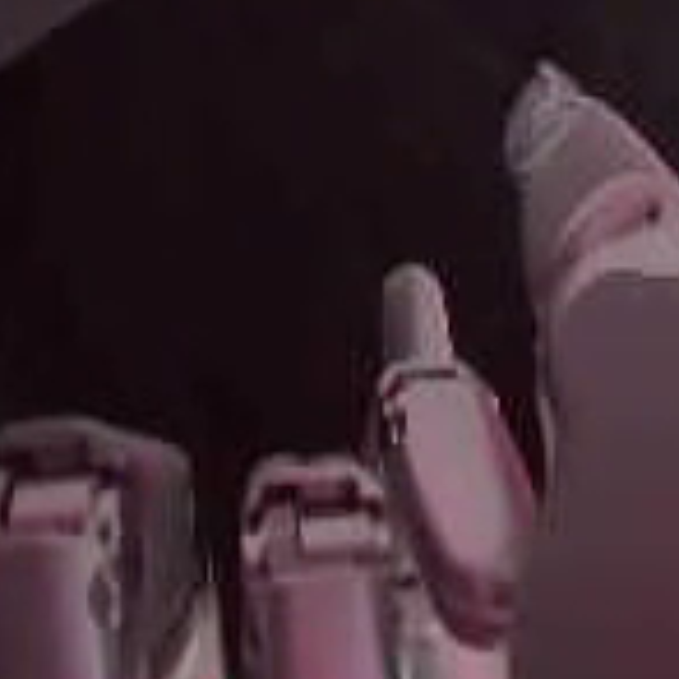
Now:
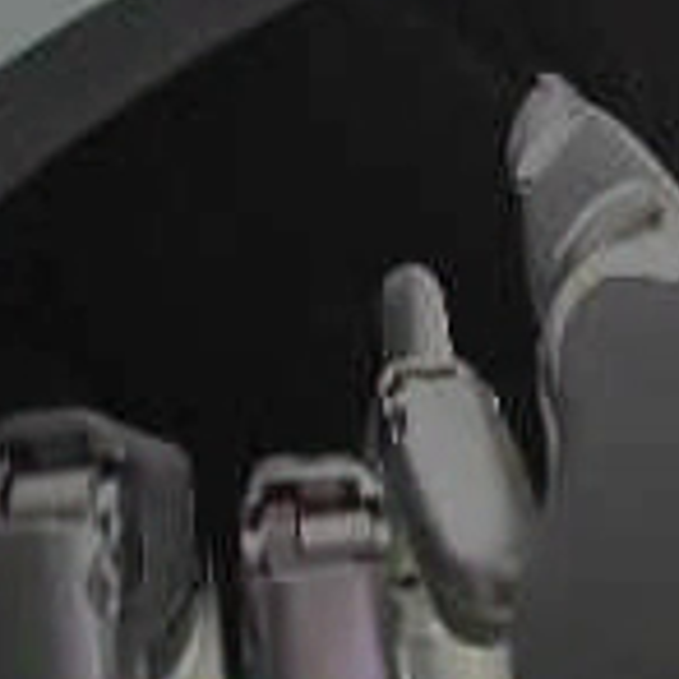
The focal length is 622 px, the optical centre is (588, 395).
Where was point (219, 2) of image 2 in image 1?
out of view
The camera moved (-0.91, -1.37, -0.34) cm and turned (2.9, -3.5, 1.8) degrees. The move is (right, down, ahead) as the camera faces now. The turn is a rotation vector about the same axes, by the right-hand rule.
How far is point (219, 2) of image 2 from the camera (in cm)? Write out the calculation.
Match in image 1: out of view, so can't triangulate
Depth by eye ≈ 25.8 cm
